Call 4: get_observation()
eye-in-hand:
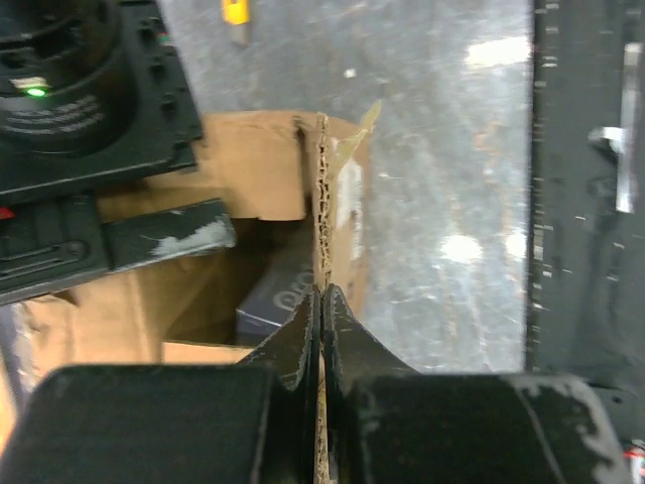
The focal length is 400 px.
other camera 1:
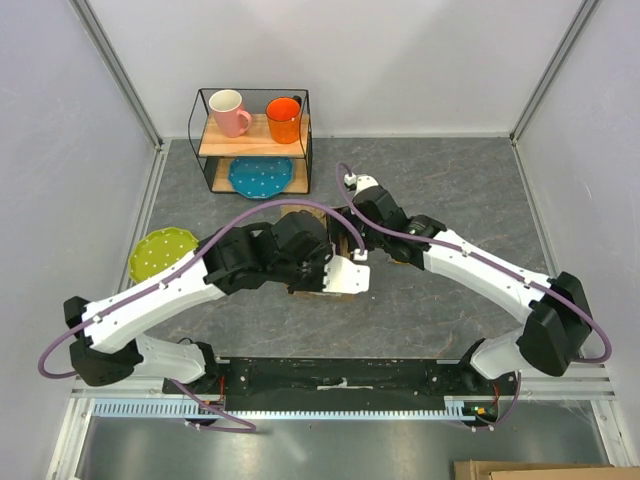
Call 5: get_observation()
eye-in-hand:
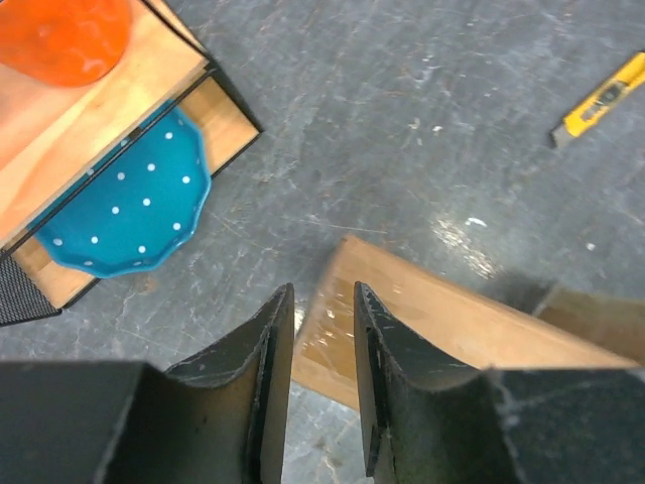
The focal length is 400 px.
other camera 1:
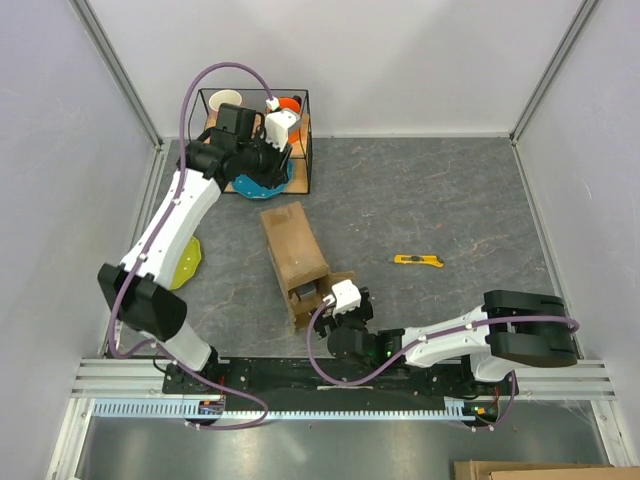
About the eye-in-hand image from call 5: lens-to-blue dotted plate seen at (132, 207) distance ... 40.2 cm
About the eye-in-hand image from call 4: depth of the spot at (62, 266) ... 15.3 cm
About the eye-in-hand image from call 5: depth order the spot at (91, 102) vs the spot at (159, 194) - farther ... The spot at (159, 194)
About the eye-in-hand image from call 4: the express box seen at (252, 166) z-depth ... 18.6 cm
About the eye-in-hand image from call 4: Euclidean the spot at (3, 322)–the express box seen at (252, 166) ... 38.8 cm
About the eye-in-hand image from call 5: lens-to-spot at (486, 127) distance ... 41.7 cm
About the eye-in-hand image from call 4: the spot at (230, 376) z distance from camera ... 3.4 cm
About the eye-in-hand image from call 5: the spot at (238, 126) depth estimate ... 41.0 cm
